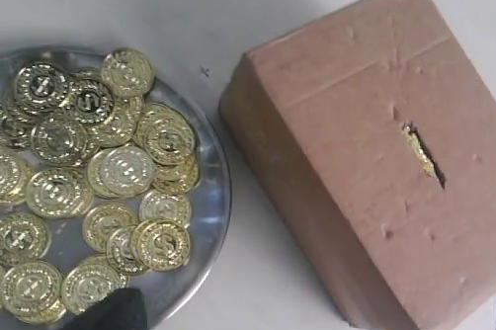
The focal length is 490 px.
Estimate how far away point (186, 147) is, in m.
0.347
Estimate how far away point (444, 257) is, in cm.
27.8
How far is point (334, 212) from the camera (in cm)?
27.7
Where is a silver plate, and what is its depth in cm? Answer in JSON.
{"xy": [168, 290], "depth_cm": 32.3}
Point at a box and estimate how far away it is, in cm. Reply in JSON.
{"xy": [402, 181], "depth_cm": 28.2}
